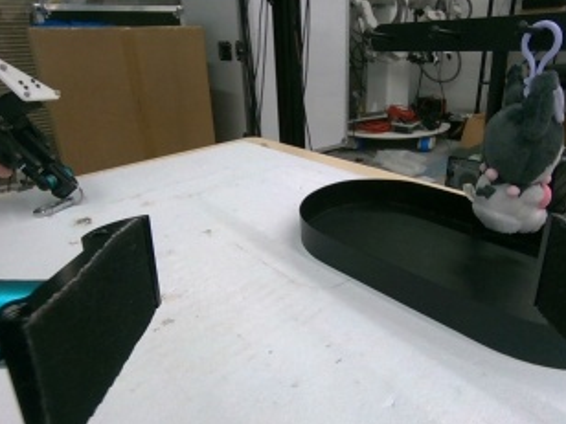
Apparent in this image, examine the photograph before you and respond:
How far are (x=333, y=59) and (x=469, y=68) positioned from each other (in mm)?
1268

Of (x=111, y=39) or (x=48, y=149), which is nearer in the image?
(x=48, y=149)

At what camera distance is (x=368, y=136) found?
291.1cm

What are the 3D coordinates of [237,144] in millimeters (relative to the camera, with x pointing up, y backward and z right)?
(128, -756, -84)

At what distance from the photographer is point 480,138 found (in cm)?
250.2

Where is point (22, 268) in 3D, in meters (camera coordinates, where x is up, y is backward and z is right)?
(-0.053, -0.380, -0.241)

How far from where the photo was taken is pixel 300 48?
4.822 feet

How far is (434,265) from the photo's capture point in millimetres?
339

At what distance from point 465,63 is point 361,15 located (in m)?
1.07

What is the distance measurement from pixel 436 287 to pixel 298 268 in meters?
0.12

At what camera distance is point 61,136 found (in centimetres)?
185.2

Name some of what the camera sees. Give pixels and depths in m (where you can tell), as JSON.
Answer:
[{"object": "ring", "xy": [57, 208]}, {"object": "plush toy", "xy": [519, 151], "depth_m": 0.278}, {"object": "tray", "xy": [372, 223], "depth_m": 0.418}]

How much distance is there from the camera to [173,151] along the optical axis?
6.978 feet

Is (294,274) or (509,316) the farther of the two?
(294,274)

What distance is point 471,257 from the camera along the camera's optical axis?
344 mm

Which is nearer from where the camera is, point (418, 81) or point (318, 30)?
point (318, 30)

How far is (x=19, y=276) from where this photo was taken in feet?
1.20

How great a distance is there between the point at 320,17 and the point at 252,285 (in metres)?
2.50
